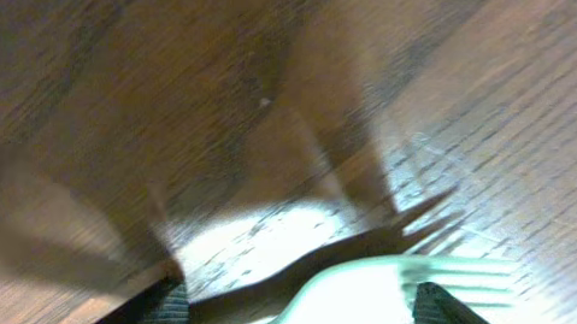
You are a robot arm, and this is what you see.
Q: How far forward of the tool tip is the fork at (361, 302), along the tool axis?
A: 0.4 in.
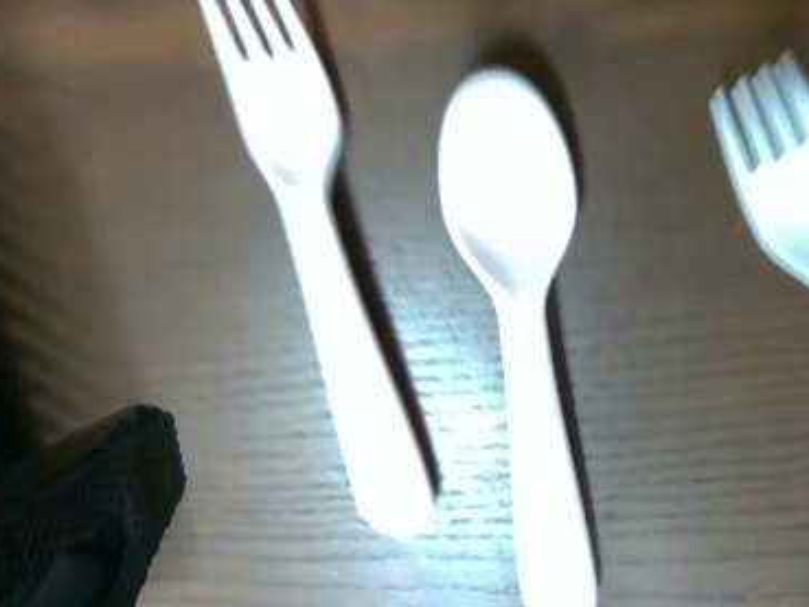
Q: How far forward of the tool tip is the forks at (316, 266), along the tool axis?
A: 3.8 in.
